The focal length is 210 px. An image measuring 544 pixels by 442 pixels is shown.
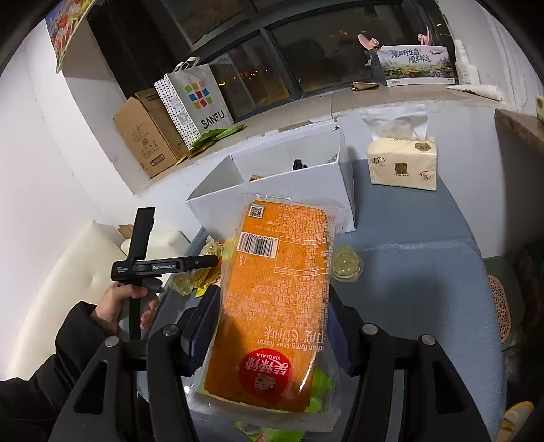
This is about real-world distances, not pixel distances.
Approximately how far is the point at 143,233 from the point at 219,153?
1.270ft

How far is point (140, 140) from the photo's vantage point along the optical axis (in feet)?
2.467

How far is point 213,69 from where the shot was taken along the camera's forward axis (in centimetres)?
82.0

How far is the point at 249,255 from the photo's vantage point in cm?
11.8

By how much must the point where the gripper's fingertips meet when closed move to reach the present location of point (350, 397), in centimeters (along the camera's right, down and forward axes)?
(7.9, 12.1, 1.7)

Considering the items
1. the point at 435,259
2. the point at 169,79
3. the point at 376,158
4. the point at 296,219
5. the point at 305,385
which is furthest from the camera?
the point at 169,79

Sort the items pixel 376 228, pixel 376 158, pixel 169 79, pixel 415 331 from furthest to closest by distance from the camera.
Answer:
1. pixel 169 79
2. pixel 376 158
3. pixel 376 228
4. pixel 415 331

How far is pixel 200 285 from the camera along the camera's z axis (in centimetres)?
34.5

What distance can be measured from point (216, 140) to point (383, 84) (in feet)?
2.239

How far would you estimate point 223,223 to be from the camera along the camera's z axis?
38.0 centimetres

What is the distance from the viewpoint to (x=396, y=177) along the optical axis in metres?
0.313

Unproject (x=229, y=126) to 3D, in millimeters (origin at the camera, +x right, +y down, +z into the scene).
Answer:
(-202, -568, 978)

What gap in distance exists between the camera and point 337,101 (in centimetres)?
50.7

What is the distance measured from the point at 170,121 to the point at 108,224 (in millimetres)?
883

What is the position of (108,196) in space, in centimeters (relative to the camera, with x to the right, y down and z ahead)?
(-90.2, -22.3, 91.7)

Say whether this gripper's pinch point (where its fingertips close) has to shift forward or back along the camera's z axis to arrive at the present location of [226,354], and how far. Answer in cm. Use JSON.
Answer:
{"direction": "back", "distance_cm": 4.0}

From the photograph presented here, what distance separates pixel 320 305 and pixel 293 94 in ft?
3.353

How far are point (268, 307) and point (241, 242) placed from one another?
4.2 centimetres

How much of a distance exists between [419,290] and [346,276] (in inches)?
3.84

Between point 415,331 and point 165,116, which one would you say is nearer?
point 415,331

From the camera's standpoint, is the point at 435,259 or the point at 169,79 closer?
the point at 435,259

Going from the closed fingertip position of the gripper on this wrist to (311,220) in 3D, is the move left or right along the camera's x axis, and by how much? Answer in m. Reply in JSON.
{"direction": "right", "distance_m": 0.027}

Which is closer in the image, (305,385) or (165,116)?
(305,385)

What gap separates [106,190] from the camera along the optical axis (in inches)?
35.01

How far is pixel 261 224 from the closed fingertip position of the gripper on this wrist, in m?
0.043

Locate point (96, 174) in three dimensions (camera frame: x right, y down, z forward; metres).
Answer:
(-0.932, -0.328, 0.816)

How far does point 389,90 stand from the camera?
452 mm
